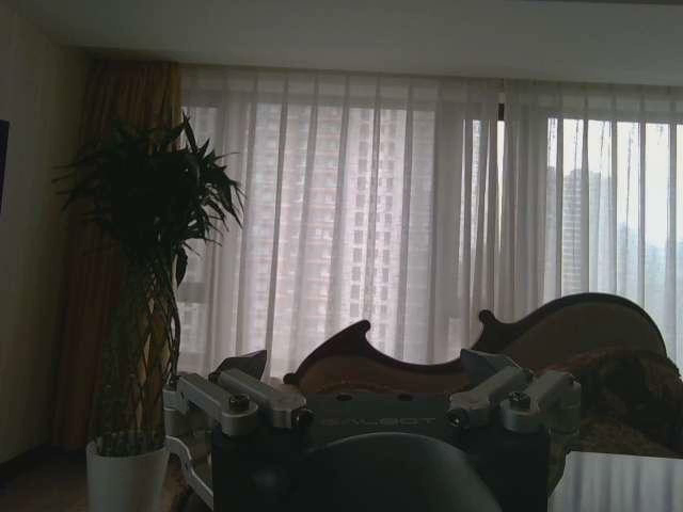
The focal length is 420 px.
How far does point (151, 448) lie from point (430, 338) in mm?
1541

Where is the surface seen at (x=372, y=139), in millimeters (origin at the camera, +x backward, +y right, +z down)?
(-2556, 176, -740)

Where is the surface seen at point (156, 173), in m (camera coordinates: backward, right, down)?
(-1.662, -0.743, -0.348)

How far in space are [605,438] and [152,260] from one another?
73.06 inches

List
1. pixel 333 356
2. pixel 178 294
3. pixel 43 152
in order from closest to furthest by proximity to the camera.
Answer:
pixel 333 356 → pixel 43 152 → pixel 178 294

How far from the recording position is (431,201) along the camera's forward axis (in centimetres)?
253.0

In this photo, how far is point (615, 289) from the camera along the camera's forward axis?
97.53 inches

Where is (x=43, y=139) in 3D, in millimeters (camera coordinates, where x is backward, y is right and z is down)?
(-2135, -1538, -623)

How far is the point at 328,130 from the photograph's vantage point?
2560 millimetres

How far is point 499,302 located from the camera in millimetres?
2493

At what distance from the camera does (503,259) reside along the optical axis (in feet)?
8.231

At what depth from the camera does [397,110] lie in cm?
256.8

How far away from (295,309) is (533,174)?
65.29 inches

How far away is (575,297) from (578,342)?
219mm

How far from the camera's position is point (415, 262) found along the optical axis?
250.2 cm

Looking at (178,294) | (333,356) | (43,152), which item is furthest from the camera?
(178,294)

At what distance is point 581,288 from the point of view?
247.7 centimetres

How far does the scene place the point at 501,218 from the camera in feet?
8.311

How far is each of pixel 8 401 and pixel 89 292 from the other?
625 mm

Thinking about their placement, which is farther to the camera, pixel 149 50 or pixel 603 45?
pixel 149 50

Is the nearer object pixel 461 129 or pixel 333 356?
pixel 333 356

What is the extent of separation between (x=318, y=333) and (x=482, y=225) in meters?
1.171
